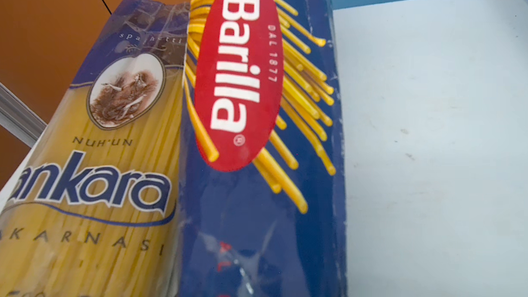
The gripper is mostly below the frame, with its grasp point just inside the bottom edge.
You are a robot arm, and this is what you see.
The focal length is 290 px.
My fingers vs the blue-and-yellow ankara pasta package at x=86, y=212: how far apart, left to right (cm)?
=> 7.4 left
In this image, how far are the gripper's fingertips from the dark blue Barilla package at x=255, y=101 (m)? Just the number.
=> 0.060
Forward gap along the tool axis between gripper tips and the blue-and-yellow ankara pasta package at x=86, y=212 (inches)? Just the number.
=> 1.1
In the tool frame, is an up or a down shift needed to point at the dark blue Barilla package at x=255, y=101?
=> up
